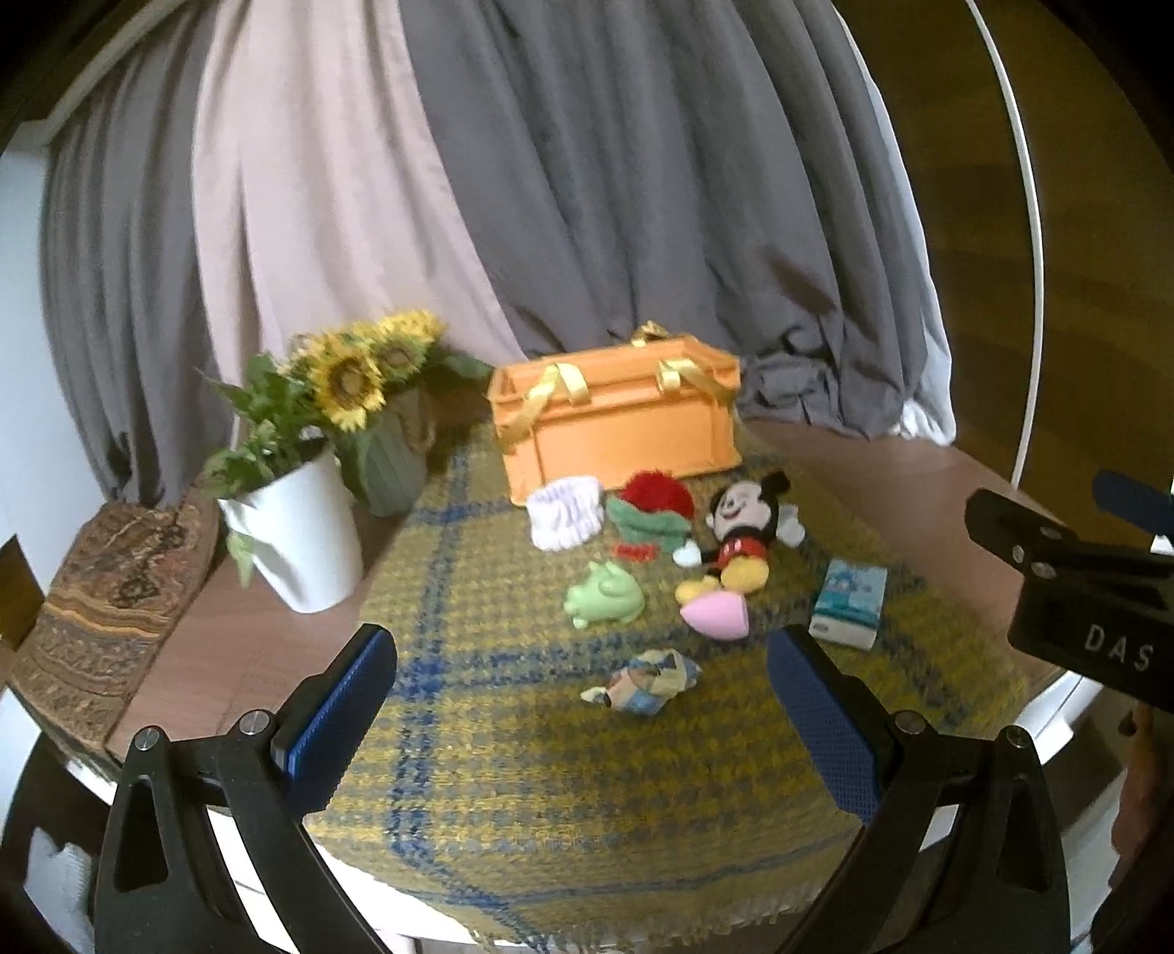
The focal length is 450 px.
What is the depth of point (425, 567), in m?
0.45
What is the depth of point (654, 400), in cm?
48.8
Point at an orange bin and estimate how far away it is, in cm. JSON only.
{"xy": [609, 415], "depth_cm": 49.2}
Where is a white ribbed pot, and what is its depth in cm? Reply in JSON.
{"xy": [299, 521], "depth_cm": 36.2}
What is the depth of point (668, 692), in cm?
25.3
